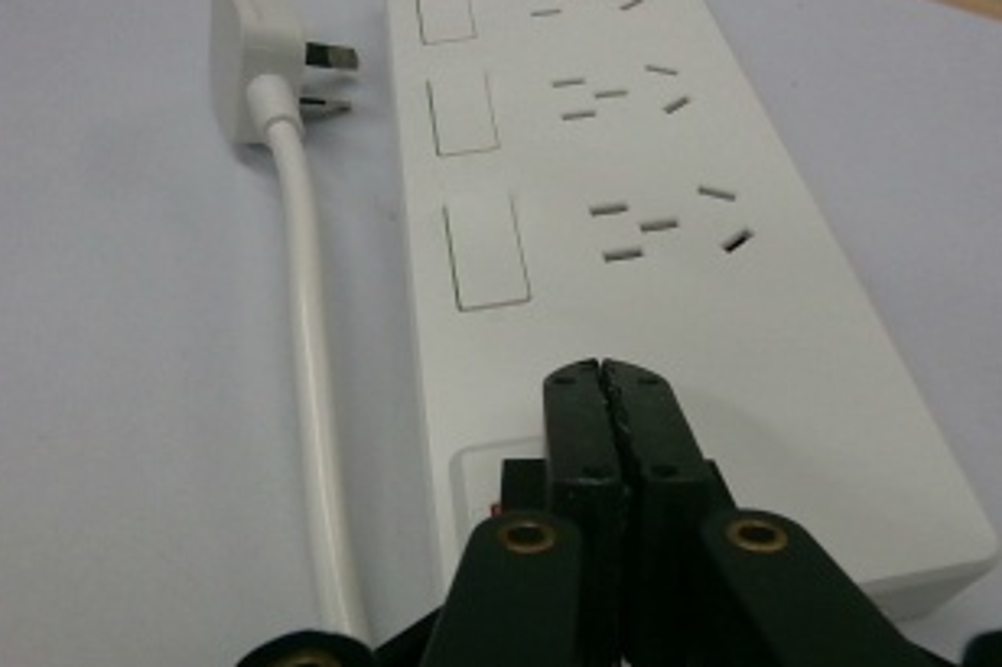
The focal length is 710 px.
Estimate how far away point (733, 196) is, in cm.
14.7
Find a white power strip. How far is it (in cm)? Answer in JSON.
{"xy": [619, 235], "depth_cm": 14.1}
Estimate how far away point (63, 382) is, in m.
0.156
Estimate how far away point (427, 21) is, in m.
0.185
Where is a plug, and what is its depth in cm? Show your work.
Pixel: (258, 50)
Edges: (213, 65), (356, 65)
Size in the image = 356 - 213 = 143 px
Real size ~ 3.7 cm
Distance = focal length * real size / size in the image = 710 * 3.7 / 143 = 18.4 cm
